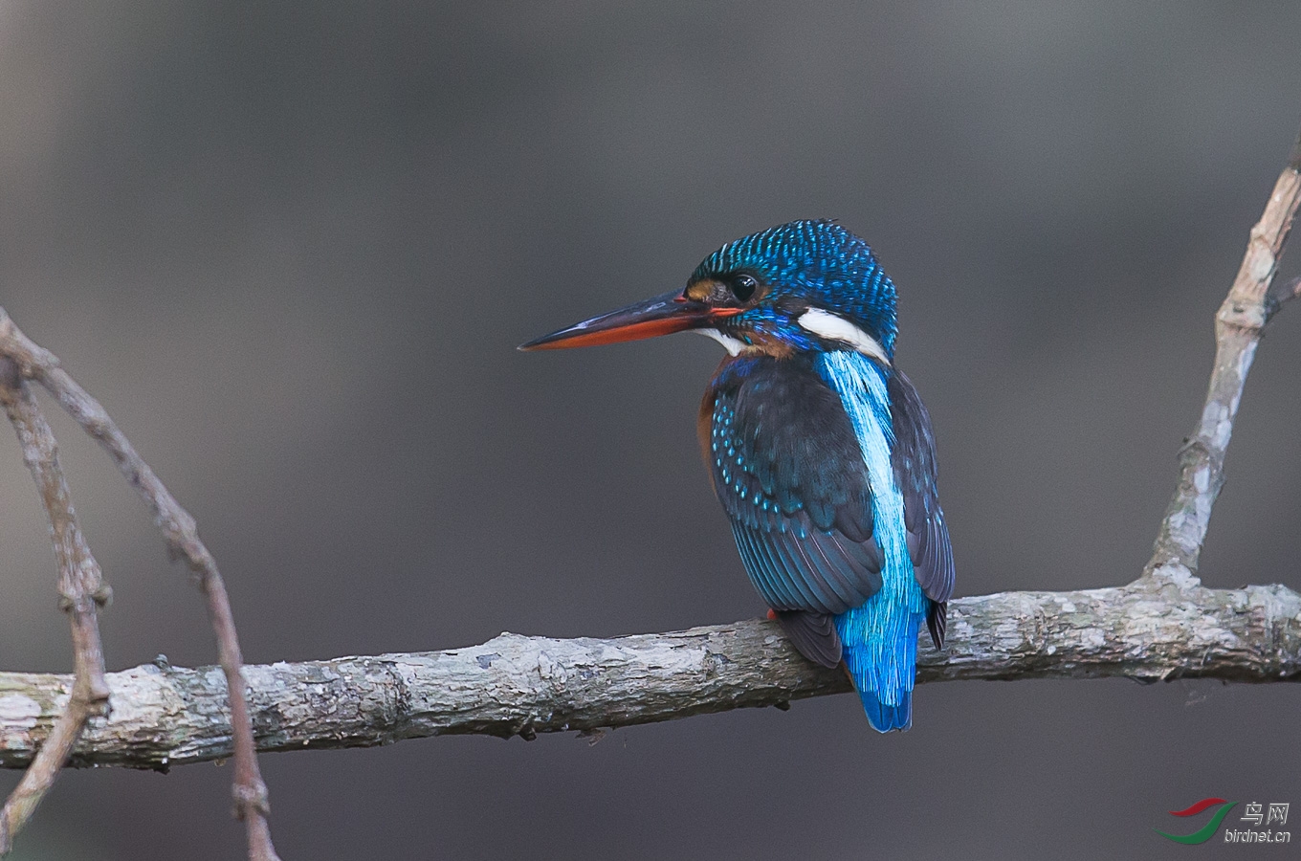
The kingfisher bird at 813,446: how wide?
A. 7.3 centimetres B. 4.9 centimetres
B.
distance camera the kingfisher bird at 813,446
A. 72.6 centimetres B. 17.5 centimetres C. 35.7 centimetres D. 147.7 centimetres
C.
